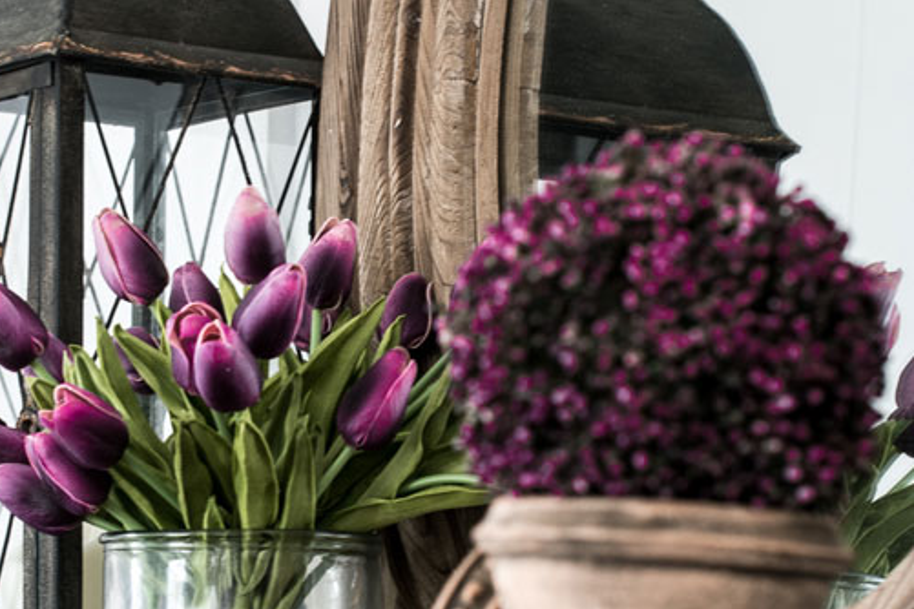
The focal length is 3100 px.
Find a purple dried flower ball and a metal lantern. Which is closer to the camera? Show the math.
Purple dried flower ball: at (666, 336), depth ~ 99.7 cm
Metal lantern: at (19, 197), depth ~ 155.5 cm
Compare the depths: 99.7 < 155.5
Closer: purple dried flower ball
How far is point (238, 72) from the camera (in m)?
1.595
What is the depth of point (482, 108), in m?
1.547
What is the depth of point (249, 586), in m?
1.355
